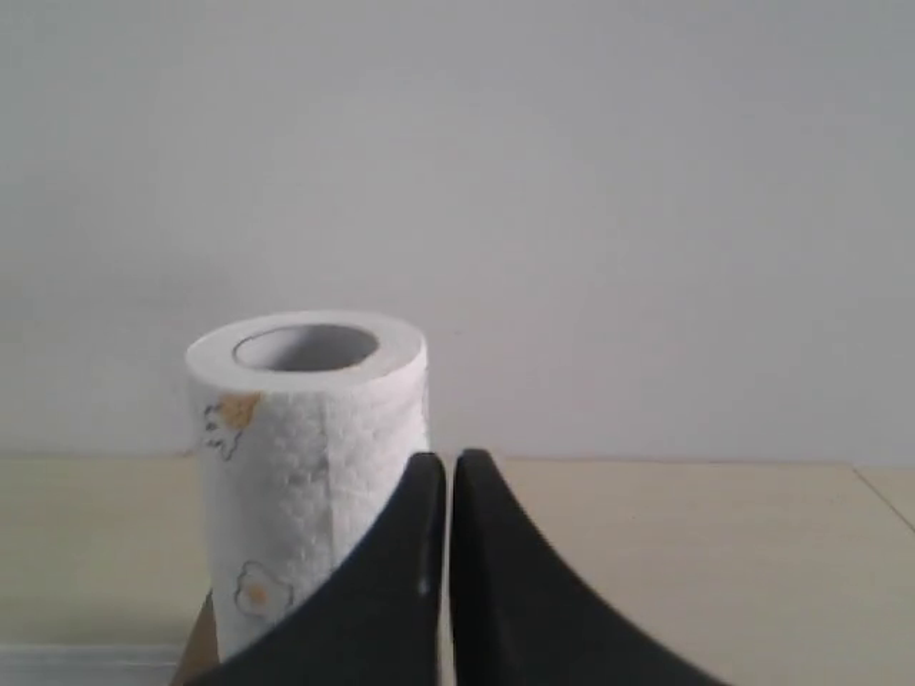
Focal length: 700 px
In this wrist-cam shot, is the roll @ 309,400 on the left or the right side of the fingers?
Left.
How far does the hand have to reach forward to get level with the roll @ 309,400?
8.9 centimeters.
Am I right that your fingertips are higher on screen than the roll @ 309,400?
No.
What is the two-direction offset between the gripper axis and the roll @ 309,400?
Left 4.2 centimeters; down 2.7 centimeters.
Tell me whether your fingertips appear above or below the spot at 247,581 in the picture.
Above.
